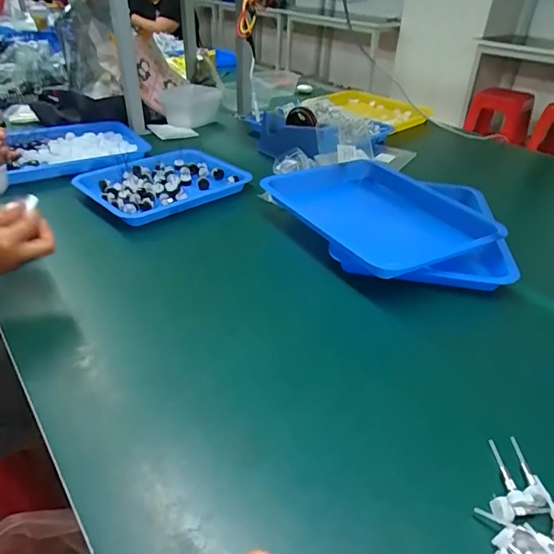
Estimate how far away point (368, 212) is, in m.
0.718
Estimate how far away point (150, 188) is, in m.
0.853
